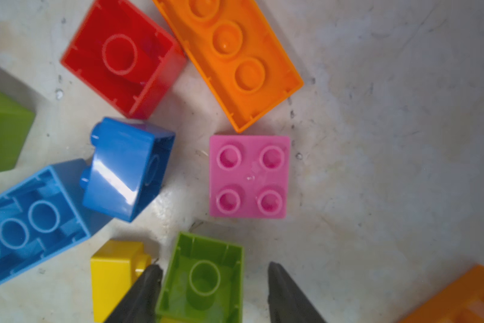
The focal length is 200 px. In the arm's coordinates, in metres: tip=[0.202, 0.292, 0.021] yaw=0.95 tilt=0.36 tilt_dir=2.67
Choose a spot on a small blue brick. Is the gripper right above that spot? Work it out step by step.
Small blue brick: pixel (121, 180)
Where the gripper would land: (216, 269)
Gap right in the picture ≈ -0.032 m
Gap up in the picture ≈ 0.043 m
Picture right, in the arm's axes = (cos(yaw), sin(yaw)) = (cos(0.95), sin(0.95)) = (0.582, 0.813)
Picture up, in the arm's axes = (-sin(yaw), cos(yaw)) = (-0.813, 0.582)
Move = gap right × picture right + gap up × picture up = -0.032 × (0.582, 0.813) + 0.043 × (-0.813, 0.582) = (-0.054, -0.001) m
Target = tip + move = (0.202, 0.292) + (-0.054, -0.001) = (0.148, 0.291) m
Distance to move = √((-0.054)² + (-0.001)²) = 0.054 m
Lined up (within 0.02 m)? 0.054 ≥ 0.02, so no
